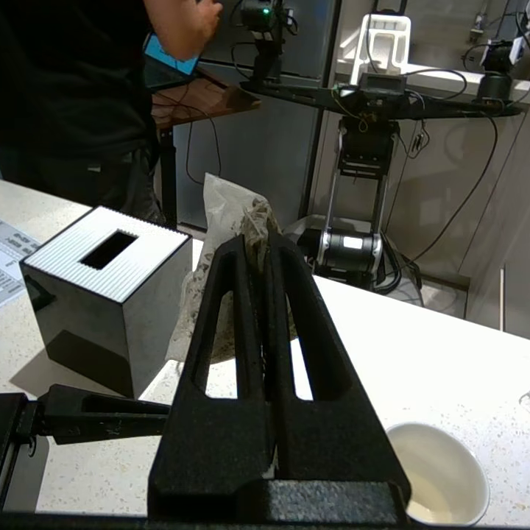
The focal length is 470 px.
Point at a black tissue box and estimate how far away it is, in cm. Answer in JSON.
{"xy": [106, 295], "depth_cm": 45.1}
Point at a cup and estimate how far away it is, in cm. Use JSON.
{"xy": [441, 471], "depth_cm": 39.7}
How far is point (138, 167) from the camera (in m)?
1.025
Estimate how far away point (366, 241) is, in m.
1.350
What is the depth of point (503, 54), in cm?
119.3
